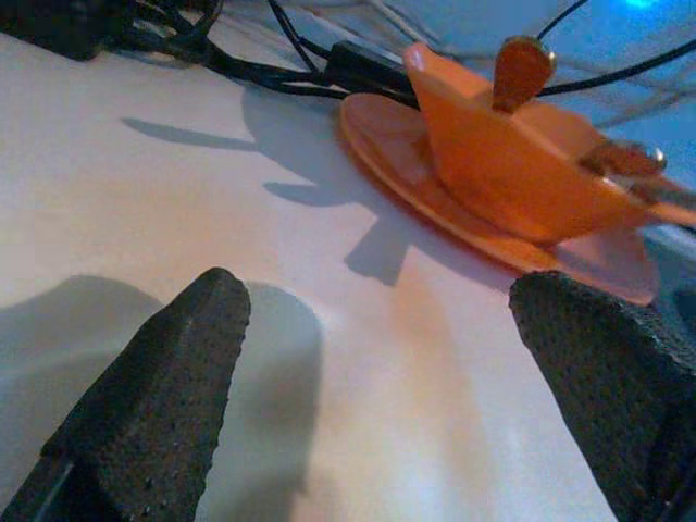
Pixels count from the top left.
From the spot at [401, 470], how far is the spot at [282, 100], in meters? 0.217 m
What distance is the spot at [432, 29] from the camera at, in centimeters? 39.1 cm
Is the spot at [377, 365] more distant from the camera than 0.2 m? no
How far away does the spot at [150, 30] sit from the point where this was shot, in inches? 10.5 in
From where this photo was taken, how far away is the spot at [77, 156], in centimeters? 14.7 cm
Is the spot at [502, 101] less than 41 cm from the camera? yes
